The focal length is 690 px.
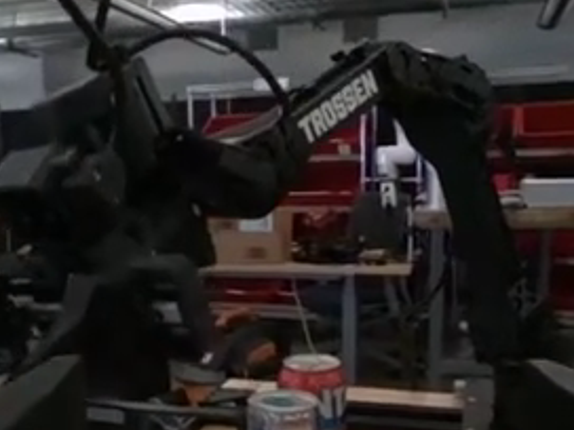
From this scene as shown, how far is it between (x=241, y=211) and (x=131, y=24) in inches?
203.43

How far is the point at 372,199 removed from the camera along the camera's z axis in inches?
115.45

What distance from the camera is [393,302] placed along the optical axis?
10.665ft

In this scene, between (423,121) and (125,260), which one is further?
(423,121)

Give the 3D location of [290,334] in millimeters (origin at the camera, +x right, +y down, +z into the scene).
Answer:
(11, 513, 2901)

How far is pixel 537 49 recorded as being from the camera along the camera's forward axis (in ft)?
16.66

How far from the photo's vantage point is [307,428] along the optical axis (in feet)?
1.59

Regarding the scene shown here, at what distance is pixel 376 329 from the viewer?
3294 mm

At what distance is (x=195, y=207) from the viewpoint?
1.499 ft

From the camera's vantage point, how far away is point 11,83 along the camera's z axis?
525.6 cm

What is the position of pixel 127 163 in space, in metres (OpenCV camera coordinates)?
(-0.095, -0.030, 0.408)

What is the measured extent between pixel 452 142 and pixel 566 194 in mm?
2067

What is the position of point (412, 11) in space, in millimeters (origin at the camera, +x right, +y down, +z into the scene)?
(895, -1453, 5107)

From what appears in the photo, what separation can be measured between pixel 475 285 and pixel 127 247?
0.43m

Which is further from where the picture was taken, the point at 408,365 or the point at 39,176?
the point at 408,365

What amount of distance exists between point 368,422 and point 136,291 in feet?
1.71

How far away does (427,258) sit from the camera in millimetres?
2761

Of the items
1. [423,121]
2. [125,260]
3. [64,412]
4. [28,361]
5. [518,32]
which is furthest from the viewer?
[518,32]

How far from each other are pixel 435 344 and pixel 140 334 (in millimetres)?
2596

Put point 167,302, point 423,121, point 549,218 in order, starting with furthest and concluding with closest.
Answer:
point 549,218 → point 423,121 → point 167,302

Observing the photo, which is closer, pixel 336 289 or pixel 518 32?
pixel 336 289

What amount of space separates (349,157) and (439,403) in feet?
10.42

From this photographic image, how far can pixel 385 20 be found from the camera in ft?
17.20
